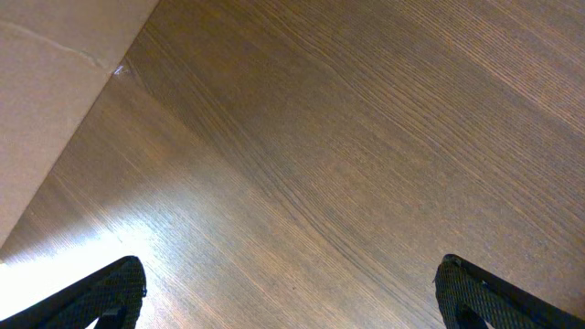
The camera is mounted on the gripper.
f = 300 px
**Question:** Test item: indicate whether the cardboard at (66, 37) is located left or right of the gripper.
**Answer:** left

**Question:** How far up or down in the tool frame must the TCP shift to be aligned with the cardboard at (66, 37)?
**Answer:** Up: 5.5 cm

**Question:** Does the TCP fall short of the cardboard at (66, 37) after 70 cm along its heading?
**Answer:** No

